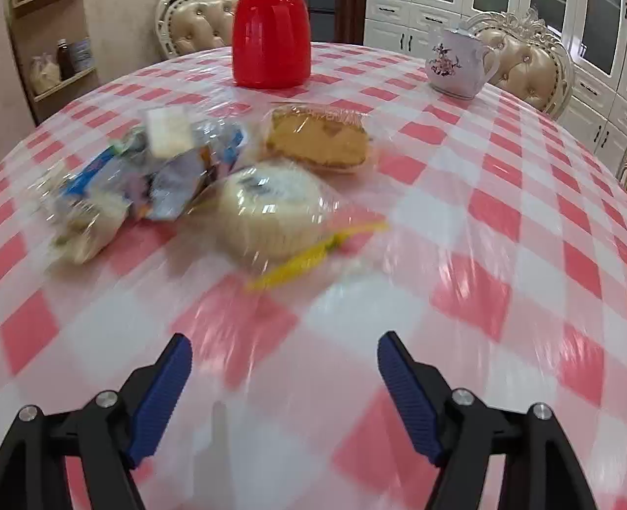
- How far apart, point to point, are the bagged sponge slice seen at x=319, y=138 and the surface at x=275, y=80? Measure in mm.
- roughly 281 mm
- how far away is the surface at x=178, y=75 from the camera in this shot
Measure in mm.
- 526 mm or so.
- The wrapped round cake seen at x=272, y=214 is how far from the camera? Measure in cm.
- It's about 16.5 cm away.
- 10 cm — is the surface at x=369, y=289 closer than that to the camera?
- no
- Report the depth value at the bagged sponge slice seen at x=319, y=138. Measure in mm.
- The bagged sponge slice seen at x=319, y=138 sits about 227 mm away.
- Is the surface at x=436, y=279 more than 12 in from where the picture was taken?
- no
